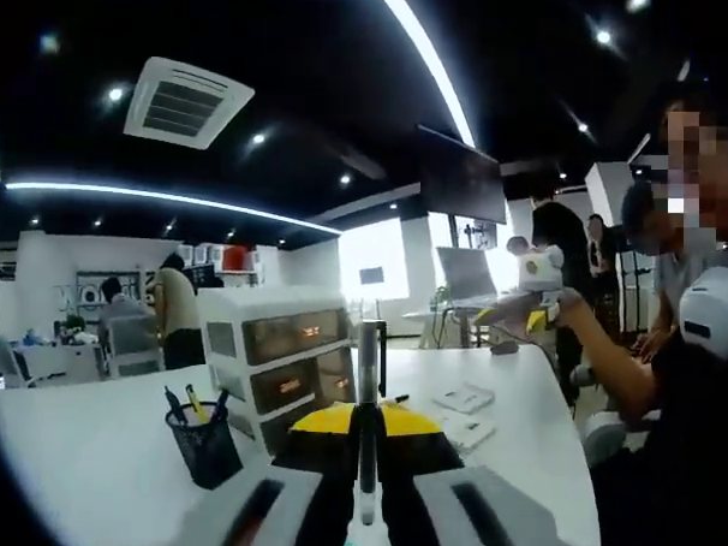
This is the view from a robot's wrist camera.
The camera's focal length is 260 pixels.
[request] depth from camera for the dark pen at (368, 377)
Measure in m.
[reply] 0.11 m
[request] What is the direct line distance between the surface at (266, 160) and the dark pen at (368, 377), in m?
[reply] 3.53 m
[request] i need the depth for the surface at (373, 269)
Measure in m.
[reply] 5.28 m
[request] Camera-to-surface at (321, 195) range, in m?
[reply] 4.39 m
